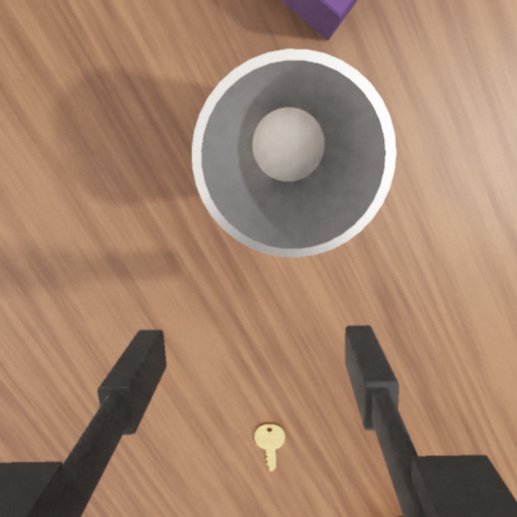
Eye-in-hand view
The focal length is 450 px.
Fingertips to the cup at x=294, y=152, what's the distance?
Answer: 130mm
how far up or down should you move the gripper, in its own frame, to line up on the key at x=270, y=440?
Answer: Down 131mm
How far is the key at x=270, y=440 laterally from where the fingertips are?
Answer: Right 4mm
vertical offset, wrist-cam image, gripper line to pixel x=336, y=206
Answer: Up 47mm
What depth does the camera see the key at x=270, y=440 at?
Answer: 311mm
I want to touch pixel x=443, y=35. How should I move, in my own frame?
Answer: Right 97mm; up 127mm; forward 113mm
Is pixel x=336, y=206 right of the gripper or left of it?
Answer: Right
